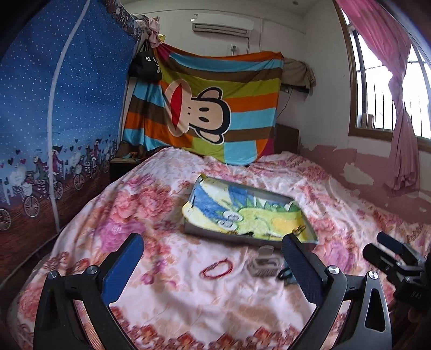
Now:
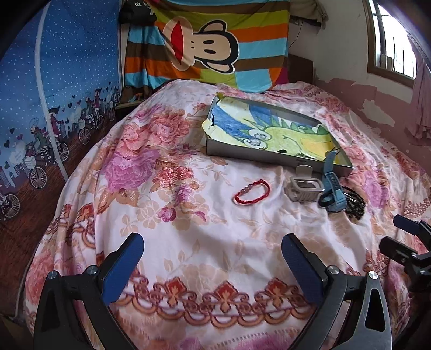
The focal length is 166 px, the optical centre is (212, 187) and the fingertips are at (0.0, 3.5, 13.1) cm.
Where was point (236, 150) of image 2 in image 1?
[208, 233]
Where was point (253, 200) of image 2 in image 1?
[217, 275]
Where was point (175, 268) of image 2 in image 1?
[150, 318]
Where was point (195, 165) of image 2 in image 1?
[173, 243]
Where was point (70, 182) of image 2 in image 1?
[68, 232]
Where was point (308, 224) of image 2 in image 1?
[262, 295]
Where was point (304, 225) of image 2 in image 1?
[259, 296]
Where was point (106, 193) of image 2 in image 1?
[99, 253]
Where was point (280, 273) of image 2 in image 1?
[230, 330]
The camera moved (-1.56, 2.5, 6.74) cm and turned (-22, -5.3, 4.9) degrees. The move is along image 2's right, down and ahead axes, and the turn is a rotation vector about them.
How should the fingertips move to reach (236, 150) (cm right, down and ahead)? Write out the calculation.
Match in image 1: (208, 233)
Lens distortion: too large to triangulate
Depth by eye ≈ 28.5 cm
Right of the camera ≈ 4.1 cm
Down from the camera ≈ -6.6 cm
Offset = (right, down, depth) − fingertips = (4.1, -6.6, 28.5) − (0.0, 3.5, 13.1) = (4.1, -10.1, 15.4) cm
If I closed now, would that point be between the fingertips? no
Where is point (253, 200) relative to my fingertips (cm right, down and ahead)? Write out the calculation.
Match in image 1: (217, 275)
Lens distortion: large, but it mostly cancels out here
With the camera's turn undone = (217, 275) rotated by (22, 5.3, -4.9) degrees = (235, 203)
Parallax in x = 235 − 253 = -18 px
Pixels from centre = 235 − 212 = 23 px
Depth = (focal length × move right − pixels from centre × move ahead) ÷ parallax = (166 × (-1.56) − 23 × 6.74) ÷ (-18) = (-258.96 − 155.02) ÷ (-18) = -413.98 ÷ (-18) = 23.0 cm
Right of the camera ≈ 5.8 cm
Down from the camera ≈ 1.7 cm
Offset = (right, down, depth) − fingertips = (5.8, 1.7, 23.0) − (0.0, 3.5, 13.1) = (5.8, -1.8, 9.9) cm
If I closed now, would that point be between the fingertips? no
